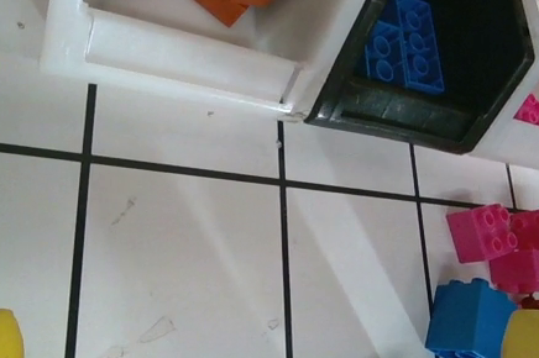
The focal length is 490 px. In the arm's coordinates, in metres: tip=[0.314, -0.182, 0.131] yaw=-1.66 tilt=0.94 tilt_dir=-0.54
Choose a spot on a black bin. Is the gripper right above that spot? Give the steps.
Black bin: at (404, 110)
Spot straight below the gripper: (97, 333)
Offset right in the picture ≈ 0.137 m
Offset up in the picture ≈ 0.113 m
Picture right, in the arm's axes = (cos(yaw), sin(yaw)) = (cos(-1.66), sin(-1.66)) = (-0.089, -0.996)
Picture up, in the arm's axes = (-sin(yaw), cos(yaw)) = (0.996, -0.089)
Move = offset right * picture right + offset up * picture up = 0.137 * (-0.089, -0.996) + 0.113 * (0.996, -0.089) = (0.100, -0.147) m
Goal = tip + move = (0.314, -0.182) + (0.100, -0.147) = (0.414, -0.329) m
Distance to move = sqrt(0.100^2 + (-0.147)^2) = 0.178 m
Lined up (within 0.02 m)? 0.178 >= 0.02, so no
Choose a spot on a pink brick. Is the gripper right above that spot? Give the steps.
Pink brick: at (533, 112)
Spot straight below the gripper: (97, 333)
Offset right in the picture ≈ 0.281 m
Offset up in the picture ≈ 0.150 m
Picture right, in the arm's axes = (cos(yaw), sin(yaw)) = (cos(-1.66), sin(-1.66)) = (-0.089, -0.996)
Picture up, in the arm's axes = (-sin(yaw), cos(yaw)) = (0.996, -0.089)
Move = offset right * picture right + offset up * picture up = 0.281 * (-0.089, -0.996) + 0.150 * (0.996, -0.089) = (0.124, -0.293) m
Goal = tip + move = (0.314, -0.182) + (0.124, -0.293) = (0.438, -0.475) m
Distance to move = sqrt(0.124^2 + (-0.293)^2) = 0.318 m
Lined up (within 0.02 m)? 0.318 >= 0.02, so no
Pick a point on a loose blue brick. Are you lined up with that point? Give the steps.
Loose blue brick: at (470, 324)
Spot straight below the gripper: (97, 333)
Offset right in the picture ≈ 0.185 m
Offset up in the picture ≈ 0.006 m
Picture right, in the arm's axes = (cos(yaw), sin(yaw)) = (cos(-1.66), sin(-1.66)) = (-0.089, -0.996)
Picture up, in the arm's axes = (-sin(yaw), cos(yaw)) = (0.996, -0.089)
Move = offset right * picture right + offset up * picture up = 0.185 * (-0.089, -0.996) + 0.006 * (0.996, -0.089) = (-0.010, -0.185) m
Goal = tip + move = (0.314, -0.182) + (-0.010, -0.185) = (0.304, -0.367) m
Distance to move = sqrt((-0.010)^2 + (-0.185)^2) = 0.185 m
Lined up (within 0.02 m)? 0.185 >= 0.02, so no
